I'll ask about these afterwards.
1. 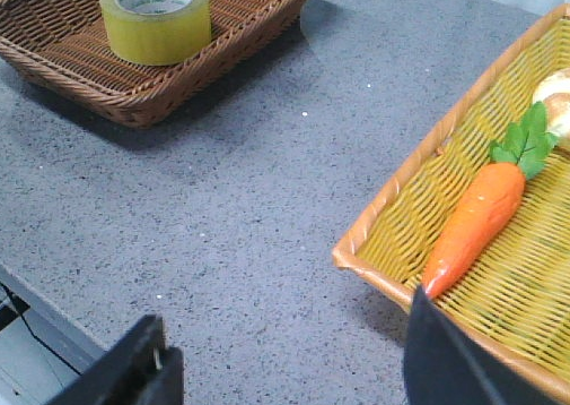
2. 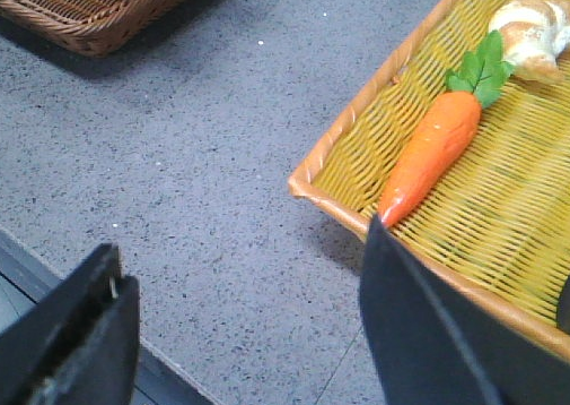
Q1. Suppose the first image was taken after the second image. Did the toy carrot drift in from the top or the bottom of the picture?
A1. The top

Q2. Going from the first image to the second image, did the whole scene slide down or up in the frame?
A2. Up

